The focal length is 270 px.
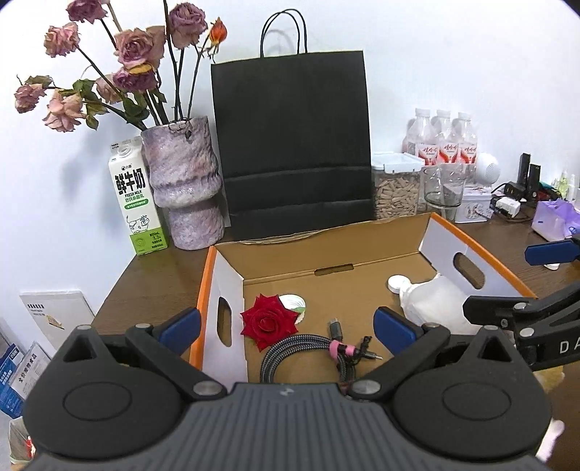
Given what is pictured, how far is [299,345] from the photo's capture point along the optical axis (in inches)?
10.50

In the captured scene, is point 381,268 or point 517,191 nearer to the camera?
point 381,268

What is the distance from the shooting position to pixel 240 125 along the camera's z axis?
0.410m

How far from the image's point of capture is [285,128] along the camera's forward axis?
1.369 ft

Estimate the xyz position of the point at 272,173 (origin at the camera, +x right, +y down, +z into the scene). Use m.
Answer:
(-0.025, -0.117, 0.449)

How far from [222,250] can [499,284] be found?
35.5 centimetres

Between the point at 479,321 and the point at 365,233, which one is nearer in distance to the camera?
the point at 479,321

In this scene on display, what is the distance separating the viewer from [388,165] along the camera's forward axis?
17.45 inches

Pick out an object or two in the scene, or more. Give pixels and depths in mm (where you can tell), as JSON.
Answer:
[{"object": "white lid", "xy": [295, 303], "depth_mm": 320}, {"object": "coiled braided cable", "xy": [308, 353]}, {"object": "cardboard box", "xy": [392, 232], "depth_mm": 382}]

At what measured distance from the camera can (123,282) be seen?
0.426 metres

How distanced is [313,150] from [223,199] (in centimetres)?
20.2

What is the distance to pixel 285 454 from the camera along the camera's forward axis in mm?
39

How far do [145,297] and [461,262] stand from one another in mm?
473

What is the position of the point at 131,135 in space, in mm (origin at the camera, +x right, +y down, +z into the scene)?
(-345, -236, 493)

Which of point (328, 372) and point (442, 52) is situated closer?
point (328, 372)

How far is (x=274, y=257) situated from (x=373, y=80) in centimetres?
42.2

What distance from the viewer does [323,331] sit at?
29.7 centimetres

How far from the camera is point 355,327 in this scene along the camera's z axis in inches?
11.61
